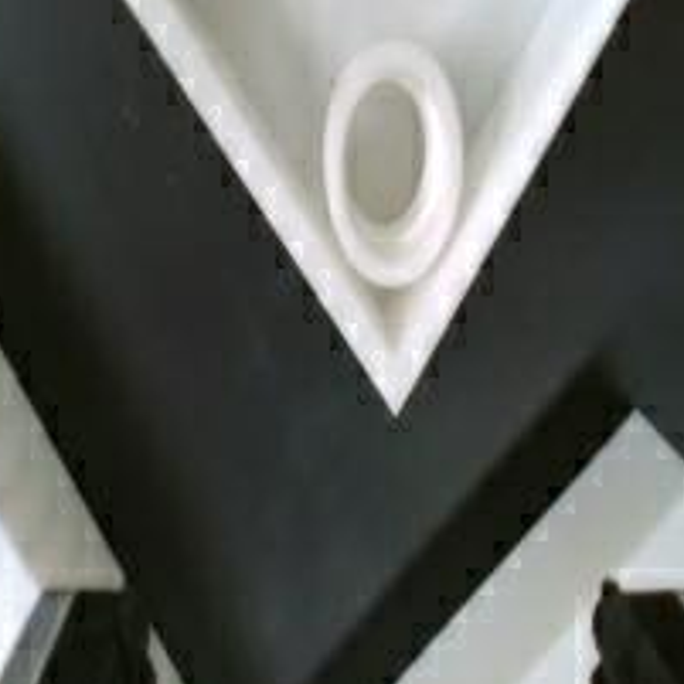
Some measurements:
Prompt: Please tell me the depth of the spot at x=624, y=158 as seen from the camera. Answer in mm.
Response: around 160 mm

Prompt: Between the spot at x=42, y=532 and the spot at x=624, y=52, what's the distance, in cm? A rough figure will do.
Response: around 18 cm

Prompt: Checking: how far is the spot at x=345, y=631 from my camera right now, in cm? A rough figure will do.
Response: around 18 cm

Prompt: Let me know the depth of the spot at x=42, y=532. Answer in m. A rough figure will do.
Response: around 0.14 m

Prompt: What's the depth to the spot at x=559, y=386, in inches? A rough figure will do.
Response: around 7 in

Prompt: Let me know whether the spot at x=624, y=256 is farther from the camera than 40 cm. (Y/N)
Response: N

